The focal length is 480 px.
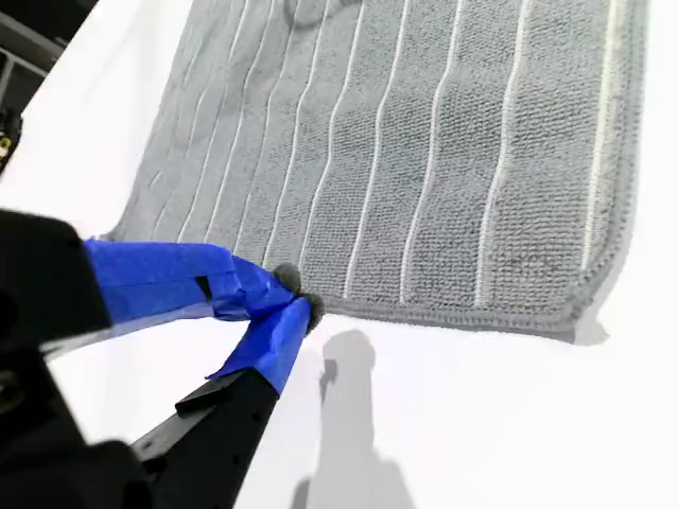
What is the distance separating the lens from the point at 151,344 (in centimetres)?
23.2

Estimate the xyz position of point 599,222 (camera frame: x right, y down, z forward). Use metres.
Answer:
(0.061, -0.008, 0.114)

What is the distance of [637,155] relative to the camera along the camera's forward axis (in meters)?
0.116

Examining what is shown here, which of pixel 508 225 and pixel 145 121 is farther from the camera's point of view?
pixel 145 121

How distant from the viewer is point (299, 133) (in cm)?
20.7

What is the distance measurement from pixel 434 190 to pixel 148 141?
0.250 metres

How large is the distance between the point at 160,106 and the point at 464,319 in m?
0.288

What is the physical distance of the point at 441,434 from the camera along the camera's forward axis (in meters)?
0.124

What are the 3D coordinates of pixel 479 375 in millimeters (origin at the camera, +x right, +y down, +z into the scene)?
(35, 31, 122)

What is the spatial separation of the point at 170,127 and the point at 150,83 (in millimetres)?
82

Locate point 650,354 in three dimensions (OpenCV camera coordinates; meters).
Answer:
(0.066, 0.022, 0.104)

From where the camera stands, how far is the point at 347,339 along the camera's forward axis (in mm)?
154

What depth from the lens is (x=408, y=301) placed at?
14.0cm

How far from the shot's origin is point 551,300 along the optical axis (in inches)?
4.53

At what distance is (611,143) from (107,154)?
36.2cm

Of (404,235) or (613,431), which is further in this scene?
(404,235)

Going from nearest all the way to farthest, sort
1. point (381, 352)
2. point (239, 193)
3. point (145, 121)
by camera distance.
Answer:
point (381, 352) < point (239, 193) < point (145, 121)

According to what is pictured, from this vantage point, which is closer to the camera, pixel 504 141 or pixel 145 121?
pixel 504 141

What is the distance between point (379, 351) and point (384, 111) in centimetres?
8.6

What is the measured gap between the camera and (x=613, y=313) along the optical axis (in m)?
0.109

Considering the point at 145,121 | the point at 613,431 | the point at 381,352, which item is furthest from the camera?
the point at 145,121

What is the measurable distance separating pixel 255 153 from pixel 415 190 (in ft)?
0.336

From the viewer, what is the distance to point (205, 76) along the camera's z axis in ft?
0.985
